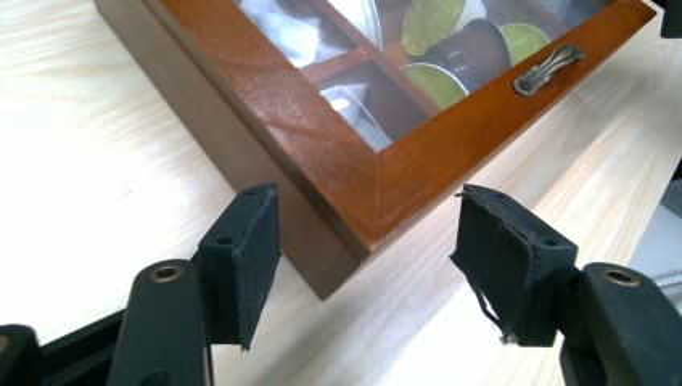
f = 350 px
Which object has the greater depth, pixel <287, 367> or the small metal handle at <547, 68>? small metal handle at <547, 68>
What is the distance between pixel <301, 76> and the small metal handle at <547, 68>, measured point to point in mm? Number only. 107
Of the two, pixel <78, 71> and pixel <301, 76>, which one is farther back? pixel <78, 71>
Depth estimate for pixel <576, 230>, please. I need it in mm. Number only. 196
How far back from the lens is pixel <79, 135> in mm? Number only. 149
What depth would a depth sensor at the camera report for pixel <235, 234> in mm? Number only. 71
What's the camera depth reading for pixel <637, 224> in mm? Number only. 211
